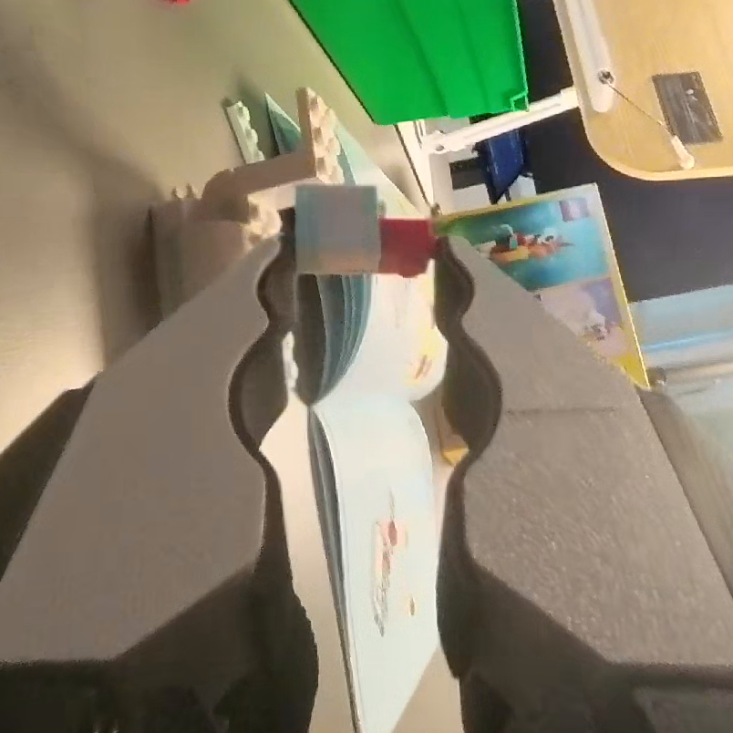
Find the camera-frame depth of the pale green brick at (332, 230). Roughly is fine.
5 inches
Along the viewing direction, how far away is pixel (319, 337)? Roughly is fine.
11 inches
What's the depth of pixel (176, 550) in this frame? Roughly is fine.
3 inches
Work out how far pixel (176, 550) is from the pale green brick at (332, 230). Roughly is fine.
3 inches
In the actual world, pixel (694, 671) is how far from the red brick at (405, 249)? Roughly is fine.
4 inches
